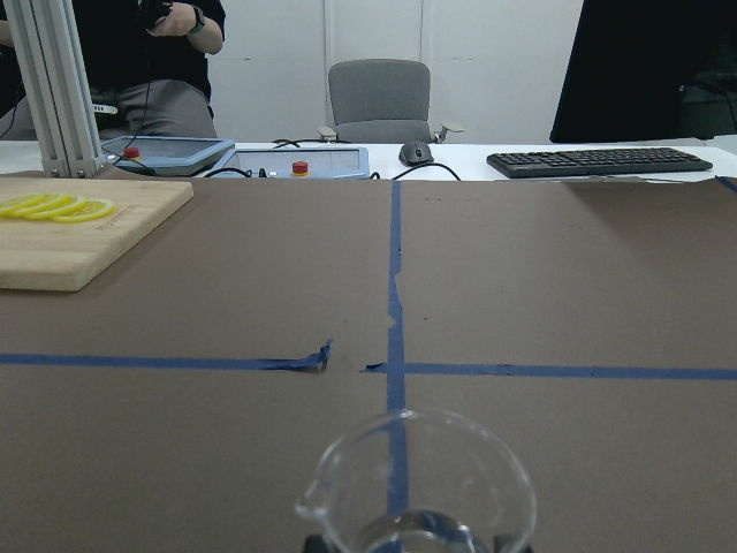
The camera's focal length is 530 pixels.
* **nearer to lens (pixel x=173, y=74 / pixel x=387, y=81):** Pixel x=173, y=74
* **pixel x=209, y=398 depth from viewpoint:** 292 millimetres
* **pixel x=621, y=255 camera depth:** 468 millimetres
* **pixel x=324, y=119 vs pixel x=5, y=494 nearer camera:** Pixel x=5, y=494
